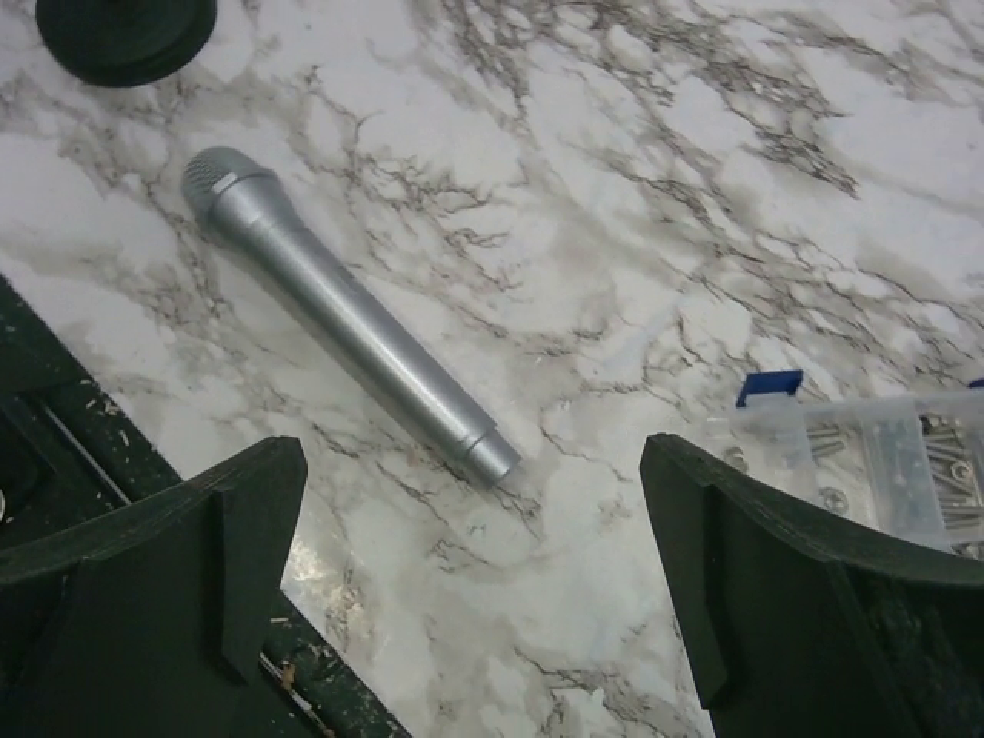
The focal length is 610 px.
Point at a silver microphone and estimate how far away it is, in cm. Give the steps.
Location: (237, 199)
Endpoints: (194, 157), (509, 471)
Apparent span = √((509 - 194)² + (471 - 157)²) = 445 px
Actual span ≈ 22.9 cm
Depth = focal length · actual span / apparent span = 610 · 22.9 / 445 = 31.4 cm
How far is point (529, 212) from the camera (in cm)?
34.9
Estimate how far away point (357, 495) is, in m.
0.31
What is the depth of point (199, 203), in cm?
30.8
